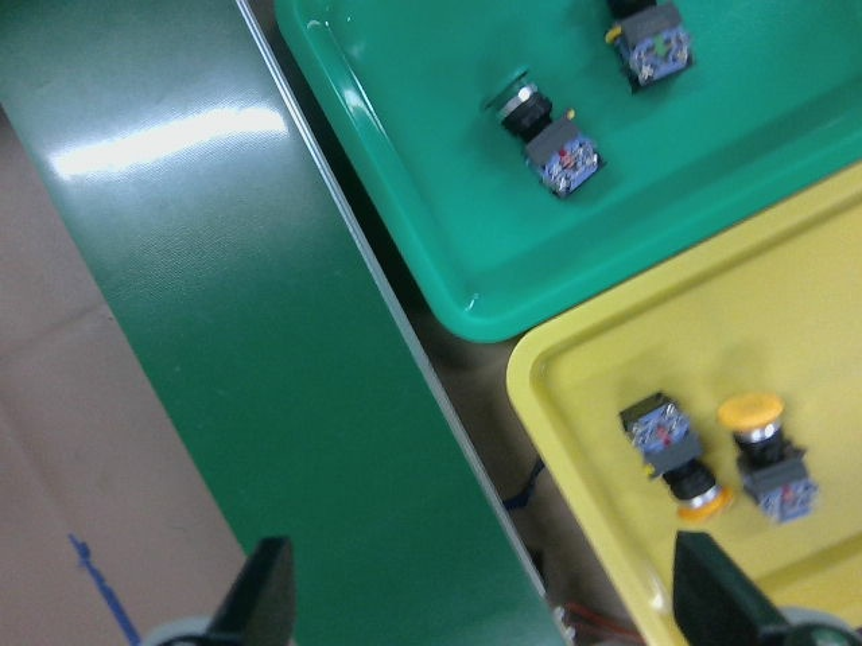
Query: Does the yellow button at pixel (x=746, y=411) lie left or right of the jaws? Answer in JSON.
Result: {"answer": "right"}
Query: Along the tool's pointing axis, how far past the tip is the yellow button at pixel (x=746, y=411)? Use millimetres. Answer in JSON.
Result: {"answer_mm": 217}
